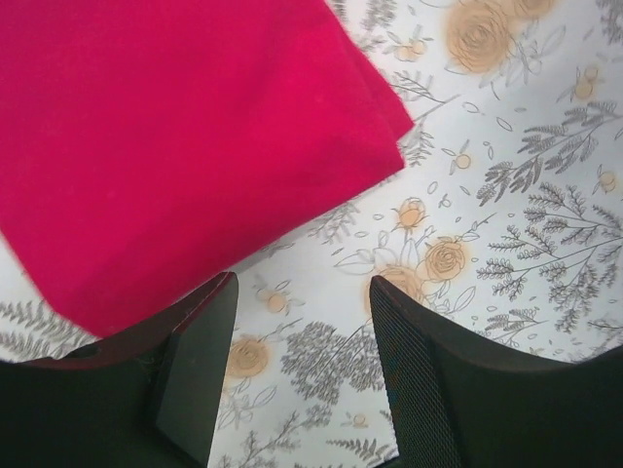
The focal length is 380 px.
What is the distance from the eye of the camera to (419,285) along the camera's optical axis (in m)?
0.25

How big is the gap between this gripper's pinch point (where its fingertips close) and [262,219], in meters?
0.08

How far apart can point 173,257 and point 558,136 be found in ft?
0.83

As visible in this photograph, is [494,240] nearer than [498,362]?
No

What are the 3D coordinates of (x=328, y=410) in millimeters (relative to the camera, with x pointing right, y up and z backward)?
(17, -119, -262)

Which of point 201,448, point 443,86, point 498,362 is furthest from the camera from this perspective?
point 443,86

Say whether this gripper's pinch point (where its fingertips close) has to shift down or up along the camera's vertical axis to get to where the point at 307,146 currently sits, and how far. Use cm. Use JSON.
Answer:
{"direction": "up", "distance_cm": 6.9}

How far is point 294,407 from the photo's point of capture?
261mm

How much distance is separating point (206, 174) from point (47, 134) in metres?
0.09

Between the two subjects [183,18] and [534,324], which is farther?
[534,324]

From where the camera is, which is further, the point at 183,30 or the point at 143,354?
the point at 183,30

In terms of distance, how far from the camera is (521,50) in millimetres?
236

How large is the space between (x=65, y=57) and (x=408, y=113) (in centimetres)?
19.3

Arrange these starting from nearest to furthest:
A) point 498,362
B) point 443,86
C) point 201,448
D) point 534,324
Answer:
point 498,362
point 201,448
point 443,86
point 534,324

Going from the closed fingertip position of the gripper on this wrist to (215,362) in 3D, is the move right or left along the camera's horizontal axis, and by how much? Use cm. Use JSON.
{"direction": "left", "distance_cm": 2.6}

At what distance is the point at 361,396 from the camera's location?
26.2 centimetres

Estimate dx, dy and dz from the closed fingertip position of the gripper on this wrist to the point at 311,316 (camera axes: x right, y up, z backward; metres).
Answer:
(0.006, -0.034, -0.103)

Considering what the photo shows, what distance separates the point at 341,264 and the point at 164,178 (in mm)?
119

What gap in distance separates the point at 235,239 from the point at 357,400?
0.14 metres

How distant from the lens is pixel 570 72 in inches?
9.42

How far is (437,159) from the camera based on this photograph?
9.55 inches

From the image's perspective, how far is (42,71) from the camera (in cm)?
19.9

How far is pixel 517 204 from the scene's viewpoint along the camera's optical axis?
24.9cm

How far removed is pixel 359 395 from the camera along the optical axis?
262 mm

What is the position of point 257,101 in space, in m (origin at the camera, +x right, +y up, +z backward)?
(-0.025, 0.073, -0.205)

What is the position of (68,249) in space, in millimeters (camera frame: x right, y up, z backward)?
(-128, -6, -206)

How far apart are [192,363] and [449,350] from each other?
0.06m
